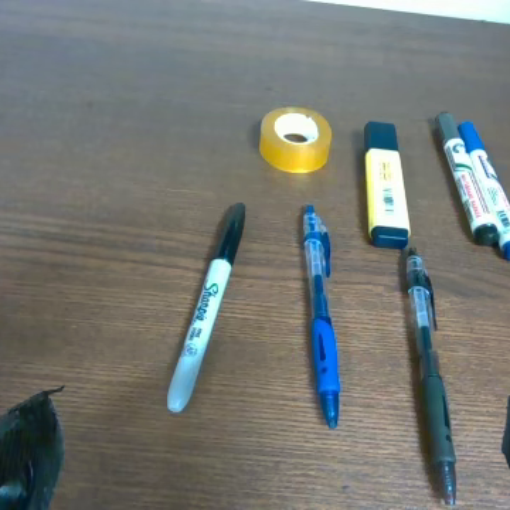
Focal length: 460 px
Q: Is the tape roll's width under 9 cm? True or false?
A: True
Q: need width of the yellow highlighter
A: Around 2.4 cm
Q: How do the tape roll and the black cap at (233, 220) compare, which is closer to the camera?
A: The black cap
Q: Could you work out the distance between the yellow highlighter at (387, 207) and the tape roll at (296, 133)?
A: Around 9.8 cm
